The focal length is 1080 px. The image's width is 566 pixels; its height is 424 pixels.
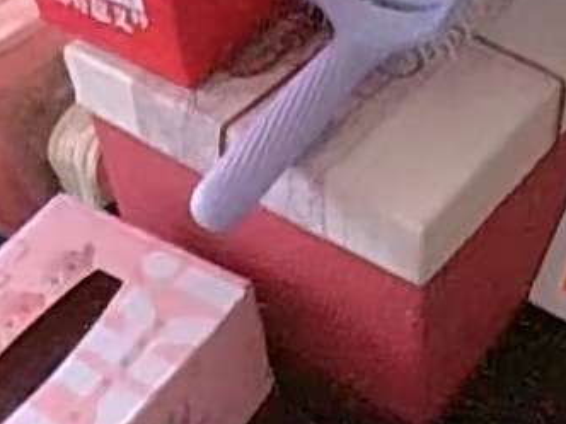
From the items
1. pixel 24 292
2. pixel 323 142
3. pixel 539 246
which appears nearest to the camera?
pixel 323 142

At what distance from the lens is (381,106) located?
0.492m

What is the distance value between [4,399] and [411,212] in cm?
20.4

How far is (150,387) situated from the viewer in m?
0.493

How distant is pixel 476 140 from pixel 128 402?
0.195 metres

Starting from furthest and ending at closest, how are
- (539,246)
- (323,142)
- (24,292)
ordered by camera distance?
(539,246)
(24,292)
(323,142)

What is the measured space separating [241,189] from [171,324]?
0.328 feet

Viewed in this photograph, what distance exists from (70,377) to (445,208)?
19.0cm

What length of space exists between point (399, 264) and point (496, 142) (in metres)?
0.070

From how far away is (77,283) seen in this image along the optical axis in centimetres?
53.7

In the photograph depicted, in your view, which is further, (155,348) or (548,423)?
(548,423)

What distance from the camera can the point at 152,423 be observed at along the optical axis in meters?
0.493

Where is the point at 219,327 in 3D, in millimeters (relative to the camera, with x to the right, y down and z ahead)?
(-31, 55, 515)

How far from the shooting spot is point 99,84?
53.9 cm

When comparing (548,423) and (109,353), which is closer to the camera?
(109,353)

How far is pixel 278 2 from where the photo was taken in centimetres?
53.4

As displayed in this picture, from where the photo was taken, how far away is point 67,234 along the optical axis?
0.562m

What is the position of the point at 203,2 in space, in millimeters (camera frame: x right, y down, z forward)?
(-36, -95, 496)

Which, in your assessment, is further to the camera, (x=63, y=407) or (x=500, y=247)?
(x=500, y=247)

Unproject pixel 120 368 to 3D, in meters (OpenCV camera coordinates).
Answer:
(-0.076, 0.073, 0.501)

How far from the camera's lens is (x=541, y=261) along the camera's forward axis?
0.602m

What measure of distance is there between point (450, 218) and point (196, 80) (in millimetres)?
139

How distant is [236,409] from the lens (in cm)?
55.7
